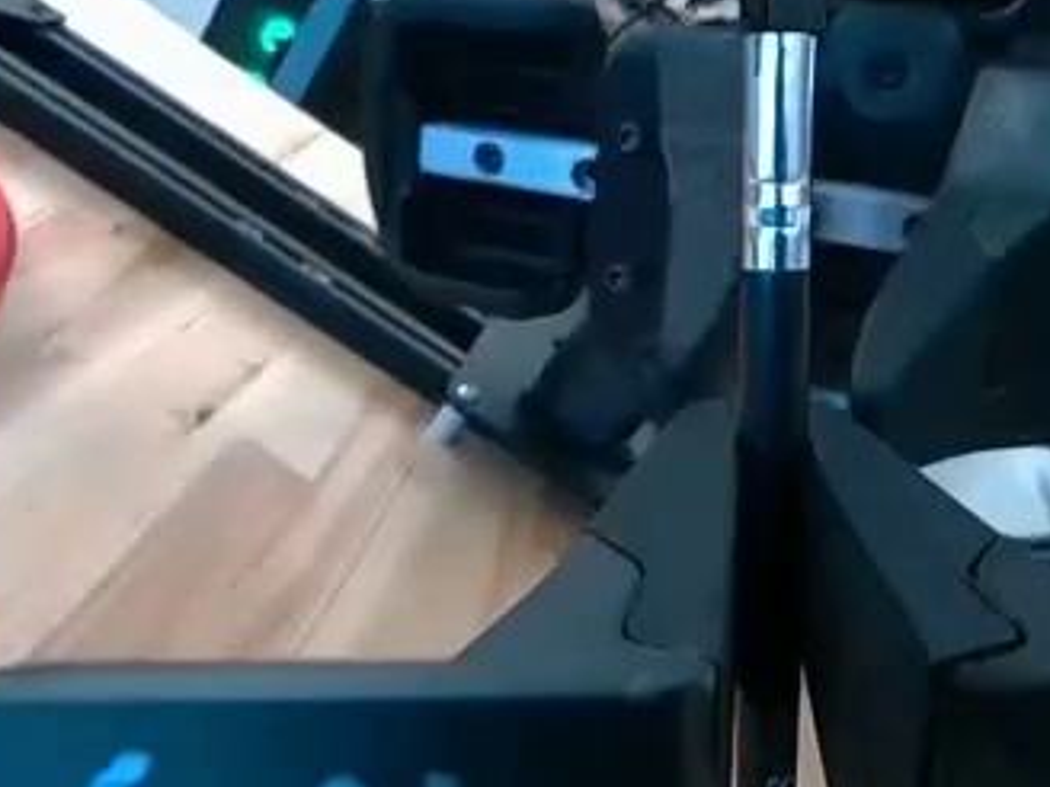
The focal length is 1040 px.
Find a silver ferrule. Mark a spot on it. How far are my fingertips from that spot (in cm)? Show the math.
Where the fingertips would meet: at (776, 459), depth ~ 11.0 cm
Silver ferrule: at (776, 49), depth ~ 8.9 cm
Ahead = object depth - fingertip depth = 8.9 - 11.0 = -2.1 cm
Right of the fingertips ~ -0.2 cm
Down from the fingertips ~ -3.9 cm
Total distance = sqrt(ahead**2 + right**2 + down**2) = sqrt((-2.1)**2 + (-0.2)**2 + (-3.9)**2) = 4.4 cm
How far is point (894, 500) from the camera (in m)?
0.082
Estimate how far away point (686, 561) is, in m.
0.070
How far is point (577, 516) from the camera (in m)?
0.483
